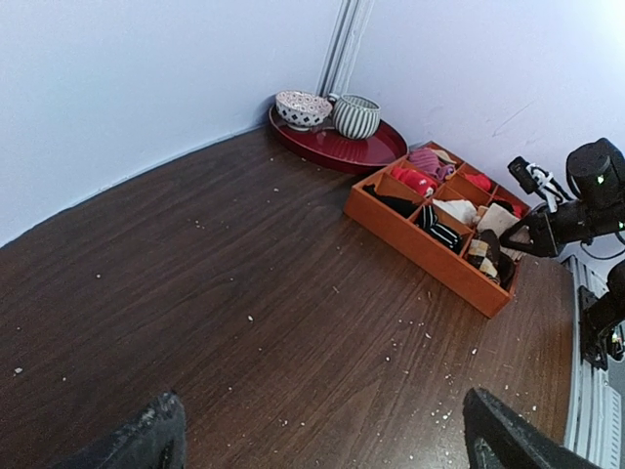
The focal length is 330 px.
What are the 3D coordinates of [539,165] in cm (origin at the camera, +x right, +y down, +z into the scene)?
(46.4, -16.7, 58.2)

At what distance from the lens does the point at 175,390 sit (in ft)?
0.831

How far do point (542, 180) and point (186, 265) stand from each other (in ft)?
1.562

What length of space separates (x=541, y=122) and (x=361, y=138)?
388mm

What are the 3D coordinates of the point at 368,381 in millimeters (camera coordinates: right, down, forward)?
(47, 139, 309)

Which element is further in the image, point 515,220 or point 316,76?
point 316,76

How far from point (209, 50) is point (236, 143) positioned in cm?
17.7

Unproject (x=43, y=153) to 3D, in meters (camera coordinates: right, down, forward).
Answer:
(-0.342, -0.110, 0.293)

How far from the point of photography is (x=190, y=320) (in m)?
0.306

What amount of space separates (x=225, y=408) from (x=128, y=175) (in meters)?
0.369

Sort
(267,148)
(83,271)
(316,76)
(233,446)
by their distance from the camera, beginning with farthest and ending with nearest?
(316,76) → (267,148) → (83,271) → (233,446)

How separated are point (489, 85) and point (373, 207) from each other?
409 millimetres

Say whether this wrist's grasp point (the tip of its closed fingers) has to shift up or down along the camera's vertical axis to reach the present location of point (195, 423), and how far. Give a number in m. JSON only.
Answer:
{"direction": "down", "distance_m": 0.101}

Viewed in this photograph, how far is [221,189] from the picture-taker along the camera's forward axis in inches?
18.02

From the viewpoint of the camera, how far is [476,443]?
8.1 centimetres

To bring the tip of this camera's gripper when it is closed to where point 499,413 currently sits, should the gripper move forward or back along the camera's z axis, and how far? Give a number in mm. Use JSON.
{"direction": "back", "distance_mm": 21}

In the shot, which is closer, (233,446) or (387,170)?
(233,446)

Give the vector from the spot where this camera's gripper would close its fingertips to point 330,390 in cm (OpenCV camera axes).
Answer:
(0.8, 8.8, 20.0)

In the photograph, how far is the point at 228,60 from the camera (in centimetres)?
47.1

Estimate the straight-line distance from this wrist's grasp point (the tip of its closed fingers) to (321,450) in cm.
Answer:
20.3

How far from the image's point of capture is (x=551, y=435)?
11.62 inches

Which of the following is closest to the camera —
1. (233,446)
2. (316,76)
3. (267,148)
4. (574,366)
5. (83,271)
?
(233,446)

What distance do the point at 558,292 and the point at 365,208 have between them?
409mm

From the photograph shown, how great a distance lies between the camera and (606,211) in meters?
0.299

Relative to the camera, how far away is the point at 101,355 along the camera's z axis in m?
0.250

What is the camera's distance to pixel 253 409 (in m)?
0.262

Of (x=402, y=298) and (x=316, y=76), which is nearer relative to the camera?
(x=402, y=298)
